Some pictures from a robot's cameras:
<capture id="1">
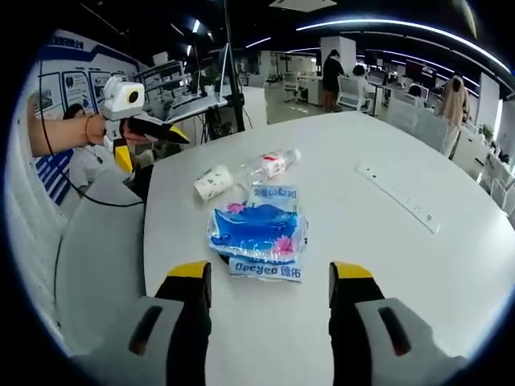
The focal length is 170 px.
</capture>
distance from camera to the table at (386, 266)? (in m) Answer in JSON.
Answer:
{"value_m": 0.218}
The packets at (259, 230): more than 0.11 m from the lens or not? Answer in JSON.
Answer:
{"value": true}
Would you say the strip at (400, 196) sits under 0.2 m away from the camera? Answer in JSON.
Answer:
{"value": false}
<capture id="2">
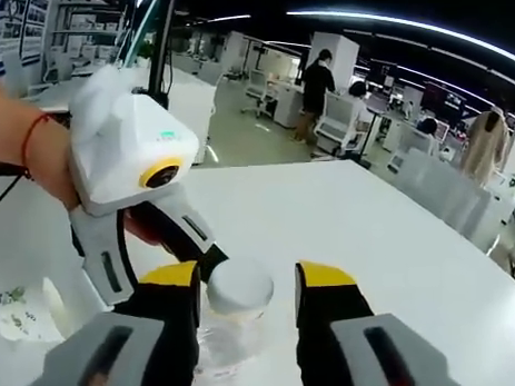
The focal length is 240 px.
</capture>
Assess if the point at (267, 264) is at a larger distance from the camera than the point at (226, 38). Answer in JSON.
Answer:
{"value": false}
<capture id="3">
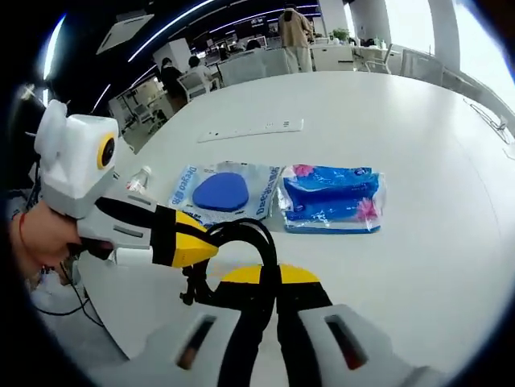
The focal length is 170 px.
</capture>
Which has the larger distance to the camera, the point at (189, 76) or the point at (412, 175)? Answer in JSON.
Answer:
{"value": "point at (189, 76)"}
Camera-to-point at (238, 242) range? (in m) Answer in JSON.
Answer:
{"value_m": 0.223}
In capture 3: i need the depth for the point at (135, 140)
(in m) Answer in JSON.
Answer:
{"value_m": 3.370}
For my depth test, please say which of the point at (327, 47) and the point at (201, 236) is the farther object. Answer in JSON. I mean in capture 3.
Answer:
{"value": "point at (327, 47)"}
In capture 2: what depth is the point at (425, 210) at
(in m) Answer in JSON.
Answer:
{"value_m": 0.668}
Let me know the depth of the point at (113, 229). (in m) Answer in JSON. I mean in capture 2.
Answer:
{"value_m": 0.123}
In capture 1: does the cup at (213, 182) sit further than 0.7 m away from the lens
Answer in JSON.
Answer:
{"value": false}
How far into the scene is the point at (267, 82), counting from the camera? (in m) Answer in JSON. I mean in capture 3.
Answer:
{"value_m": 0.718}
